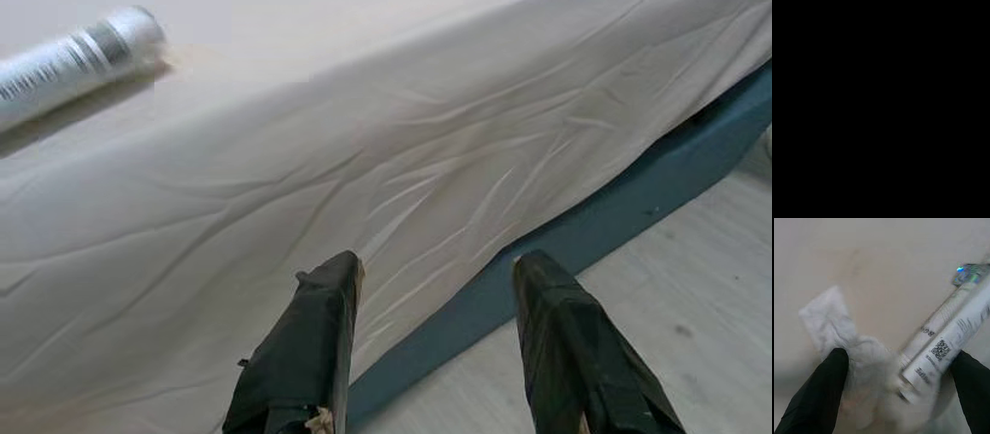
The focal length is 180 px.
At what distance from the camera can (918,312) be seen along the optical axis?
10.6 cm

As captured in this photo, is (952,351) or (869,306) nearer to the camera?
(952,351)

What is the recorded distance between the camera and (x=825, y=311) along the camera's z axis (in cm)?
9.9

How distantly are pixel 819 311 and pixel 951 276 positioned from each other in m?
0.076

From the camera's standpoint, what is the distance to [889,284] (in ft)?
0.353

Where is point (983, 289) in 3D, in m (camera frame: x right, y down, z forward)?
(0.053, -0.019, 0.093)

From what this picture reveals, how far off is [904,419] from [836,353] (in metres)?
0.048

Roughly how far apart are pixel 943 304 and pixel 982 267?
0.030m

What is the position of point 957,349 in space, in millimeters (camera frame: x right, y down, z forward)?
(36, 11, 87)

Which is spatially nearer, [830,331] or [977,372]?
[977,372]

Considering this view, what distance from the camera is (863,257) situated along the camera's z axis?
4.28 inches

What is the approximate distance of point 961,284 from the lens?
0.310ft

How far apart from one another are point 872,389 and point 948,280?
0.242ft

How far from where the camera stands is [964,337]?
8.7 centimetres

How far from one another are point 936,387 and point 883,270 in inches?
2.79

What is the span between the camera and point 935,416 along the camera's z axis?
0.326ft

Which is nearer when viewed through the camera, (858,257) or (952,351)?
(952,351)

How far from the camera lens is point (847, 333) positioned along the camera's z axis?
101mm

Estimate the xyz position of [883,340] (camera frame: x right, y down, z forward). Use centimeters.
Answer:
(0.1, 0.8, 9.8)

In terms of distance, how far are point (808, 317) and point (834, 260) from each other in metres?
0.036

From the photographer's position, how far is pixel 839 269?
108mm
